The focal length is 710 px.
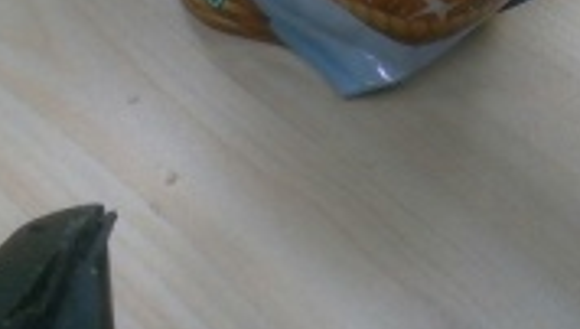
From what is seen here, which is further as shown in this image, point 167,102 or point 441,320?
point 167,102

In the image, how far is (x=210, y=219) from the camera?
13.9cm

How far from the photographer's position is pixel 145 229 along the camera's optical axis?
0.14 metres

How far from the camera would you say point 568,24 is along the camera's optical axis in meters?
0.16

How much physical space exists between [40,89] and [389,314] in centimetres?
8.8

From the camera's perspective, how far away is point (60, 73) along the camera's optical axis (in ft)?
0.51

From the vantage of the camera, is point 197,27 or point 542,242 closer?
point 542,242

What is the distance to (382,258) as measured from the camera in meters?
0.14

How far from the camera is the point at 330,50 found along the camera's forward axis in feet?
0.48

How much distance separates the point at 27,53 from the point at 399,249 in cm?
9.2

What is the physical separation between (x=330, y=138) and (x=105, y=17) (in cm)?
6.0

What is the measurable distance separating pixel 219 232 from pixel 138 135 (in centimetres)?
2.8

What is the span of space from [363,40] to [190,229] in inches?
1.96

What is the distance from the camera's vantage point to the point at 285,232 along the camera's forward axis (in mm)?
138

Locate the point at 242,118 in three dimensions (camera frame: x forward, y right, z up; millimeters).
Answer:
(150, -10, 9)

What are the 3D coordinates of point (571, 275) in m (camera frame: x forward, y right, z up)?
(0.134, 0.054, -0.021)

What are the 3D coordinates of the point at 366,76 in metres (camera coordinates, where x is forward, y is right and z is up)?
(0.146, 0.016, 0.018)

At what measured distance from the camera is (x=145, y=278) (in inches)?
5.22

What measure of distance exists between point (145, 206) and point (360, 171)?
4.4 centimetres

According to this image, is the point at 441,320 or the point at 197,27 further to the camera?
the point at 197,27

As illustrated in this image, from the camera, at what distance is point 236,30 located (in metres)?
0.16
